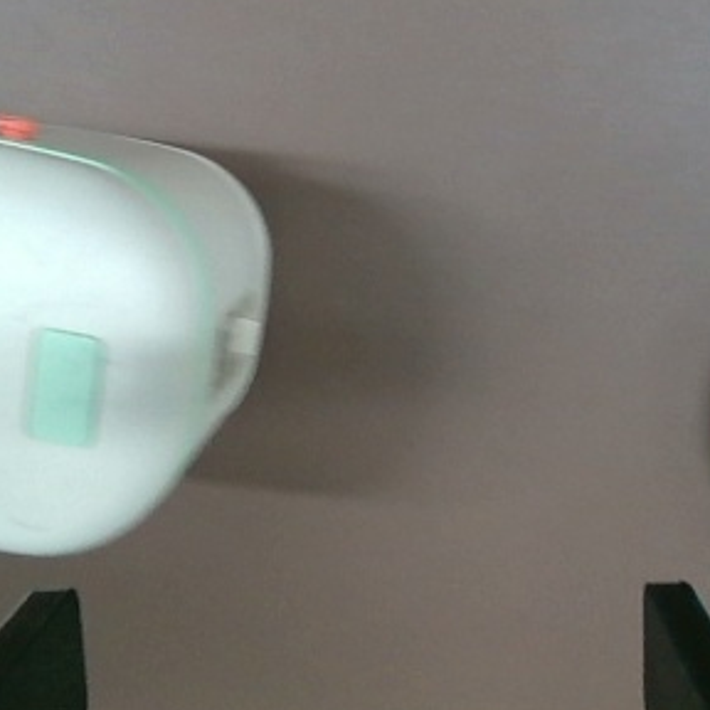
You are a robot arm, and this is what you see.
> is the pale green button at (67, 361) thinner than 37 mm across
(A) No
(B) Yes
B
